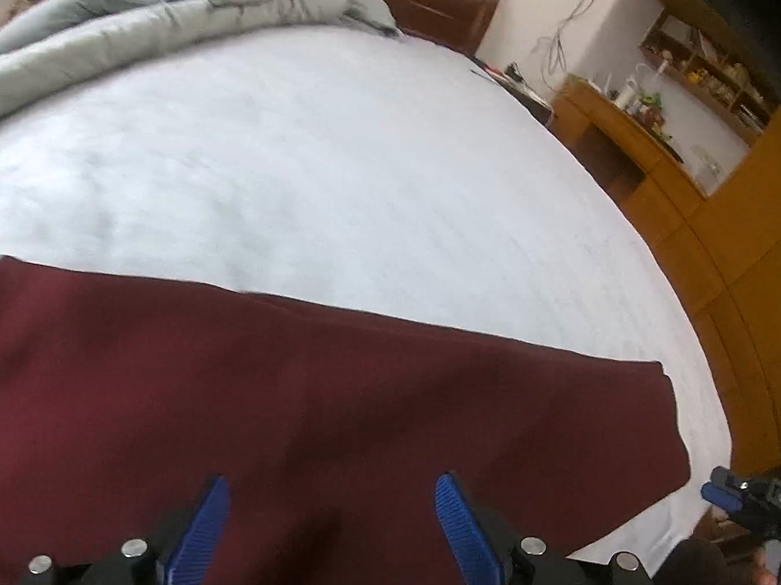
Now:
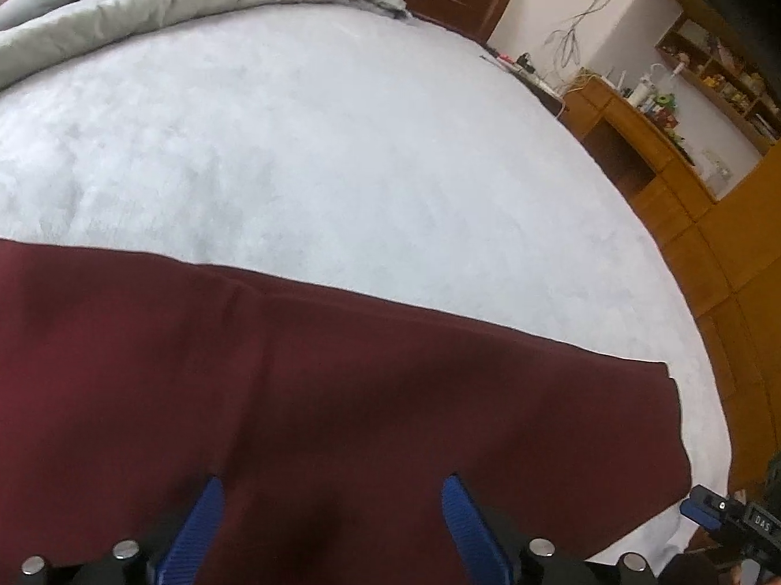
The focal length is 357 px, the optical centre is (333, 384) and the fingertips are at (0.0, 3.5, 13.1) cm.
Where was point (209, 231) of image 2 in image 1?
[243, 260]
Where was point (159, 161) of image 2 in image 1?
[184, 192]
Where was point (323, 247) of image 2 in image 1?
[346, 273]
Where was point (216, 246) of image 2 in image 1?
[251, 275]
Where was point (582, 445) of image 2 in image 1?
[585, 443]
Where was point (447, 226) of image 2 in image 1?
[454, 246]
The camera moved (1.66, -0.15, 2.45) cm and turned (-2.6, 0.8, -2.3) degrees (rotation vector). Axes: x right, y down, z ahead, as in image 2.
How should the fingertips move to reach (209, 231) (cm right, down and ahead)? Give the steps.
Same point in image 1: (243, 260)
Lens distortion: too large to triangulate
Depth ≈ 20.4 cm
Right of the camera ≈ -7.9 cm
Down from the camera ≈ -9.8 cm
From the fingertips = (right, down, depth) − fingertips = (-7.9, -9.8, 20.4) − (0.0, 3.5, 13.1) = (-7.9, -13.3, 7.3) cm
Between the fingers? no
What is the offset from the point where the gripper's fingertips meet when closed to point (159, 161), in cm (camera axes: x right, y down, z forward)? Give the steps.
Same point in image 1: (184, 192)
Lens distortion: too large to triangulate
Depth ≈ 21.9 cm
Right of the camera ≈ -13.9 cm
Down from the camera ≈ -17.8 cm
From the fingertips = (right, down, depth) − fingertips = (-13.9, -17.8, 21.9) − (0.0, 3.5, 13.1) = (-13.9, -21.3, 8.8) cm
Between the fingers? no
